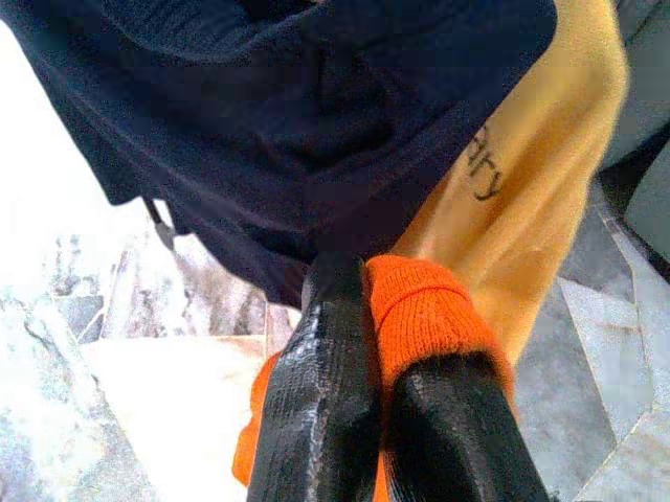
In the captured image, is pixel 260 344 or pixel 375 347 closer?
pixel 375 347

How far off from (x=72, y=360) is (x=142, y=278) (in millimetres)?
187

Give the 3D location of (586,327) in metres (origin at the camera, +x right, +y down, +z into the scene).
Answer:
(0.501, 0.155, 0.853)

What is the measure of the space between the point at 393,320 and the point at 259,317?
2.546ft

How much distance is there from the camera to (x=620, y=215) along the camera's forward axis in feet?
3.228

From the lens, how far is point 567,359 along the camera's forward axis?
81.7cm

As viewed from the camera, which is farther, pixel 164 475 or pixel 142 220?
pixel 142 220

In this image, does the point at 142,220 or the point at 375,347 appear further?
the point at 142,220

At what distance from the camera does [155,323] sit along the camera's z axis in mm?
803

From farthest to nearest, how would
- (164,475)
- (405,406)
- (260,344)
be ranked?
(260,344) → (164,475) → (405,406)

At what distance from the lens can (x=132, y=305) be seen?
0.820m

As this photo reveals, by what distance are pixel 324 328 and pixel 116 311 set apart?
868mm

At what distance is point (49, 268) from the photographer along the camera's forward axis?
2.791 feet

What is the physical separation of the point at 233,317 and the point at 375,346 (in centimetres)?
78.7

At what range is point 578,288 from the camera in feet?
2.935

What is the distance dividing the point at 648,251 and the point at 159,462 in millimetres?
1062

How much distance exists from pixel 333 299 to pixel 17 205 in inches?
43.57

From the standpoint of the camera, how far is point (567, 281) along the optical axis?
90.0 cm

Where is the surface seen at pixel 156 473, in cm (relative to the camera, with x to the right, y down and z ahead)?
(-28.8, 35.5, 67.6)

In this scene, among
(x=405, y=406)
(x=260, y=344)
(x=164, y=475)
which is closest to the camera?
(x=405, y=406)

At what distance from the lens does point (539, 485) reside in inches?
2.12

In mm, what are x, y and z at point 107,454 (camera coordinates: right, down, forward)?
(-373, 330, 688)

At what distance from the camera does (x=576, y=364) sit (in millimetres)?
813
